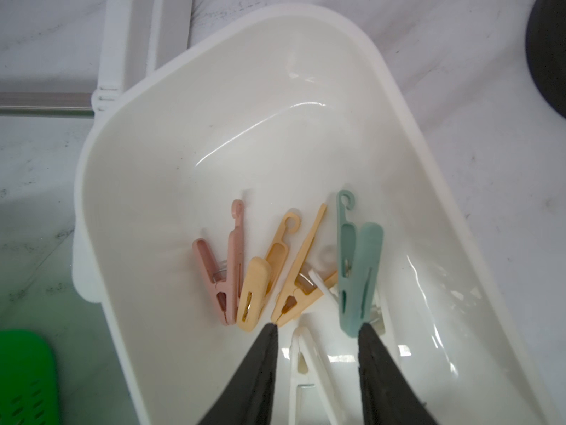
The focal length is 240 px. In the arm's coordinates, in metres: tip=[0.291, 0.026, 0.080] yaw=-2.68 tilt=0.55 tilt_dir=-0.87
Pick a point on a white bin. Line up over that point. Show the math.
White bin: at (132, 147)
Going straight down, the gripper lands at: (331, 294)
Gap right in the image ≈ -0.108 m
Gap up in the image ≈ 0.082 m
Image right, in the arm's axes = (cos(yaw), sin(yaw)) = (cos(-2.68), sin(-2.68)) = (-0.895, -0.445)
Image up, in the arm's axes = (-sin(yaw), cos(yaw)) = (0.445, -0.895)
Move = gap right * image right + gap up * image up = -0.108 * (-0.895, -0.445) + 0.082 * (0.445, -0.895) = (0.133, -0.025) m
New position = tip + move = (0.291, 0.026) + (0.133, -0.025) = (0.424, 0.001) m
Distance to move = sqrt(0.133^2 + (-0.025)^2) = 0.135 m
Lined up to begin with (within 0.02 m)? 0.135 >= 0.02, so no
